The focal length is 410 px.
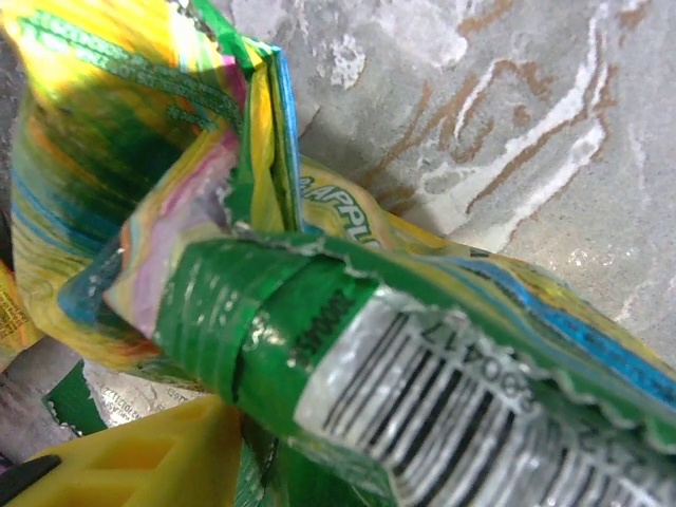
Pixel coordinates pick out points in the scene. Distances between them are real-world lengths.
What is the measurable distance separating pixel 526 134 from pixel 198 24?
6.2 cm

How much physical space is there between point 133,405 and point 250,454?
0.306 feet

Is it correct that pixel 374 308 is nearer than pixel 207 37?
Yes

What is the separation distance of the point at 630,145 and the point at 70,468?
0.100m

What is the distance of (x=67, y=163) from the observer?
3.24 inches

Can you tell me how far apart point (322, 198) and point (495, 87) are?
0.116 ft

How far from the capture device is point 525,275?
6.5 centimetres

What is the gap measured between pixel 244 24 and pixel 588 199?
7.4 cm

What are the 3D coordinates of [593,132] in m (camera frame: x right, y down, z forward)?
(0.042, -0.020, 0.067)

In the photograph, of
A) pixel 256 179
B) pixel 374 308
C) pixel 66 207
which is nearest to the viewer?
pixel 374 308

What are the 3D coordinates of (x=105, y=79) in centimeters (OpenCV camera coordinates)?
(-4.3, -3.2, 7.5)

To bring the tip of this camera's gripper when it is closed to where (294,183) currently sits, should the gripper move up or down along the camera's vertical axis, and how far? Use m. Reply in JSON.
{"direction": "up", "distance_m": 0.048}

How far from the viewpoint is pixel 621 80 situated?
0.207 ft

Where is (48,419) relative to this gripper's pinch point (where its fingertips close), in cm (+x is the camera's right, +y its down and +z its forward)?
(-14.7, 4.8, 11.2)

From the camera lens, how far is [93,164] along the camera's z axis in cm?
8.3

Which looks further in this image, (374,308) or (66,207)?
(66,207)

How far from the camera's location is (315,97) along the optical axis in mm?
83

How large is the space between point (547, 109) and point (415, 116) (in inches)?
0.88

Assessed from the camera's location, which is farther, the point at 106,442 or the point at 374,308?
the point at 106,442

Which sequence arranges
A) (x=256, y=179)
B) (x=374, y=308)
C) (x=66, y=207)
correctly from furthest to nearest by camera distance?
1. (x=66, y=207)
2. (x=256, y=179)
3. (x=374, y=308)

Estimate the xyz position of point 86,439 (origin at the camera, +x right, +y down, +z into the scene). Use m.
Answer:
(-0.043, 0.032, 0.069)

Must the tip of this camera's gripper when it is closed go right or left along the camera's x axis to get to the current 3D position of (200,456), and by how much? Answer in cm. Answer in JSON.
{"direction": "left", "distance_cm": 2.4}

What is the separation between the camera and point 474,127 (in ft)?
0.242

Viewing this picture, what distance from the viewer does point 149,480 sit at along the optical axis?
5.8cm

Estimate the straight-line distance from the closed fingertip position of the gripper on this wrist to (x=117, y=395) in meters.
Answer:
0.111

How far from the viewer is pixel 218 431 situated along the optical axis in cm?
7.6

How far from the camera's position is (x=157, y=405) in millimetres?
149
